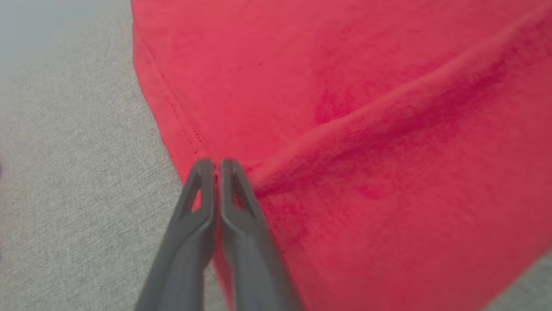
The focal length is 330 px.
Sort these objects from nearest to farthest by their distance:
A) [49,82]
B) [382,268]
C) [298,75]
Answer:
[382,268], [298,75], [49,82]

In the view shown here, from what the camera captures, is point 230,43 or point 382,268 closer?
point 382,268

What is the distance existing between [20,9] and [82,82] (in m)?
0.446

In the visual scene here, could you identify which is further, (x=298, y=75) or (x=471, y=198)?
(x=298, y=75)

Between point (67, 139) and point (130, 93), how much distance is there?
48 mm

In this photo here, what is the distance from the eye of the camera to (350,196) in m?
0.122

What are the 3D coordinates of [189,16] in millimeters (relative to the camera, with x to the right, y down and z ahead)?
(-55, -89, 201)

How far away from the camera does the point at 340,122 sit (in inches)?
5.11

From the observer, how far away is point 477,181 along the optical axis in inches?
4.50

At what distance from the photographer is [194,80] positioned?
171 mm

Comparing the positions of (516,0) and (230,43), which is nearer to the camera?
(516,0)

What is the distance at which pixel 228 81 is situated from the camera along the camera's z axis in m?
0.165

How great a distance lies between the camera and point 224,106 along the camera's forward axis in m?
0.157

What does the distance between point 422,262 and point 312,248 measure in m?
0.033

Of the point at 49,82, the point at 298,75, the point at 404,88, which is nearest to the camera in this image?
the point at 404,88

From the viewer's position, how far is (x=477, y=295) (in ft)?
0.342

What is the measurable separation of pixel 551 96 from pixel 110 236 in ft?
0.587

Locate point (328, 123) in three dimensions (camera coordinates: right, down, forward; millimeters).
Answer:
(20, -13, 134)

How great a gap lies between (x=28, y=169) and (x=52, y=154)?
0.018 m

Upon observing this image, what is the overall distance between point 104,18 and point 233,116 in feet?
0.681

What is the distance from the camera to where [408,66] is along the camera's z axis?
0.466 ft

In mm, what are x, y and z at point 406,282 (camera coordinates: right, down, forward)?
(38, 38, 105)

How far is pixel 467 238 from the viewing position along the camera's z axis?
0.353ft
